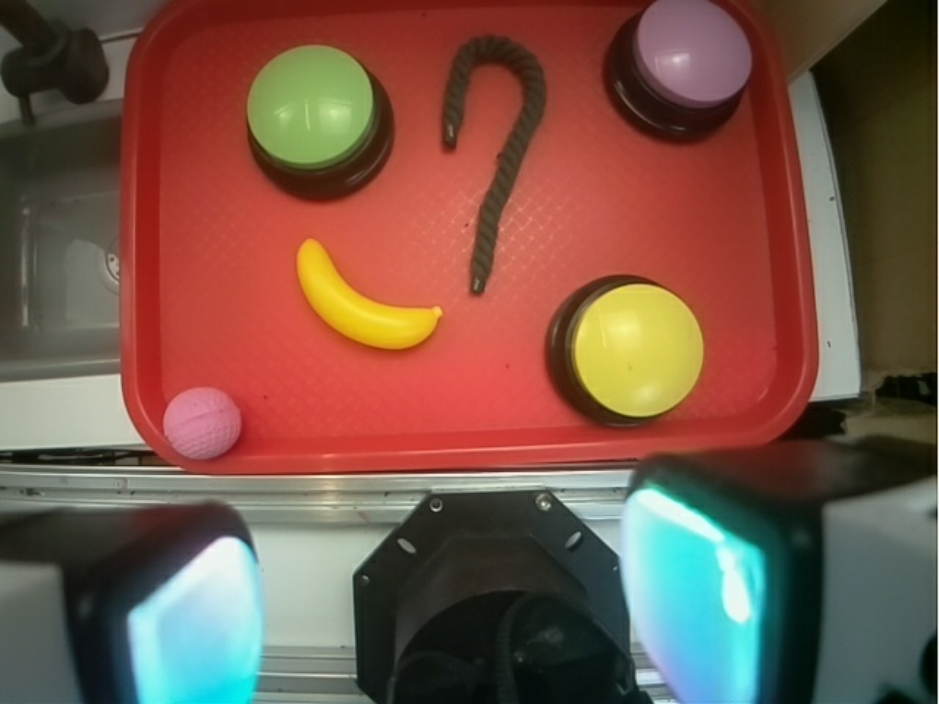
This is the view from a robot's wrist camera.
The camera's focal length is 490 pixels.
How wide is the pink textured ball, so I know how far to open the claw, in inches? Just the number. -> 1.6
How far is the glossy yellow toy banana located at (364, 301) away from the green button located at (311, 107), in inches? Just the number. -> 4.4
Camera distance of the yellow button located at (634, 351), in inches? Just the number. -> 10.3
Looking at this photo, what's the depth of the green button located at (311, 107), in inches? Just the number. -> 10.5
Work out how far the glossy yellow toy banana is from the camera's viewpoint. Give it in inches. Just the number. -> 11.3
